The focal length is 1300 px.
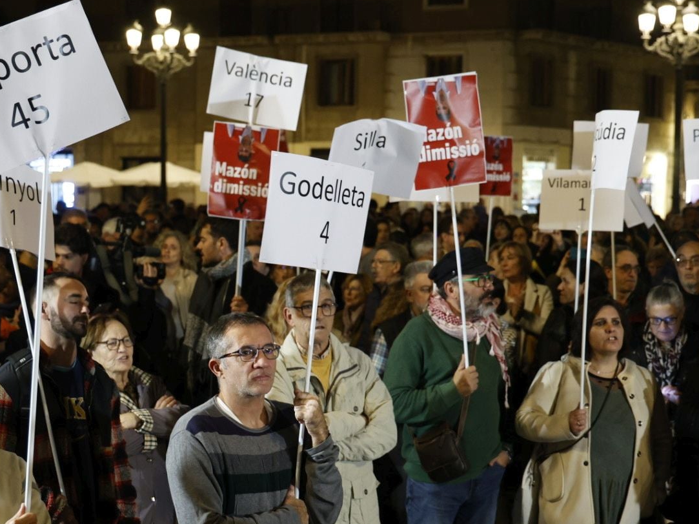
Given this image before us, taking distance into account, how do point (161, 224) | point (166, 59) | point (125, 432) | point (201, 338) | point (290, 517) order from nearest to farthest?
1. point (290, 517)
2. point (125, 432)
3. point (201, 338)
4. point (161, 224)
5. point (166, 59)

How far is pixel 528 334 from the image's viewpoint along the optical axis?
9.16m

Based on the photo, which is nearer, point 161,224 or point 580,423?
point 580,423

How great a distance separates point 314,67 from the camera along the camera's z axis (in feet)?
124

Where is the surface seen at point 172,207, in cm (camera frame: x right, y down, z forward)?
(-293, -90, 2132)

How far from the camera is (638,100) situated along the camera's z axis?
4048 centimetres

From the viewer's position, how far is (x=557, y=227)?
1019cm

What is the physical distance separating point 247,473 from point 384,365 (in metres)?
2.94

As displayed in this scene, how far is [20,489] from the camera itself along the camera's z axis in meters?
4.22

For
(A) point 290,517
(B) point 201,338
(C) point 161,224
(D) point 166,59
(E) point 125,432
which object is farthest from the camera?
(D) point 166,59

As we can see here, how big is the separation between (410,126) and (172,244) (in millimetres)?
3059

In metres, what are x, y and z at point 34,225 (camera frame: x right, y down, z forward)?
(-1.44, -0.17, 5.91)

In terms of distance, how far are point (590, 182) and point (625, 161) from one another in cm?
122

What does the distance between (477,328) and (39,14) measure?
2.77 meters

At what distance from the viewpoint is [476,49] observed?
120 ft

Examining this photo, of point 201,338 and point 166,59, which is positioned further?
point 166,59

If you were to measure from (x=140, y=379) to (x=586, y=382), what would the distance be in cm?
215

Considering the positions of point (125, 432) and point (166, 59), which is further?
point (166, 59)

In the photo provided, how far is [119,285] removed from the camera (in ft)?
30.8

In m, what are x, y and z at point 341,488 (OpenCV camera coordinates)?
(-0.03, 0.82, 4.65)

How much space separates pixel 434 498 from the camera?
6191 mm

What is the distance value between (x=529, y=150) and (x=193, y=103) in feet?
33.3

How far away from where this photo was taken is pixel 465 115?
734 cm
